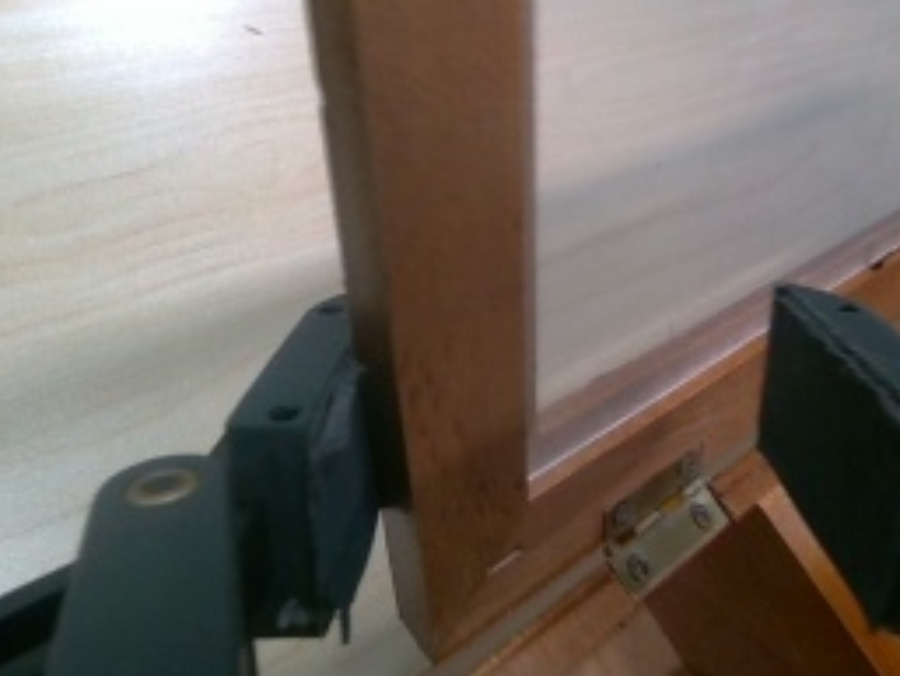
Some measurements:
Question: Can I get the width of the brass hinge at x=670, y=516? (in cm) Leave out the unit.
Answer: 1.1

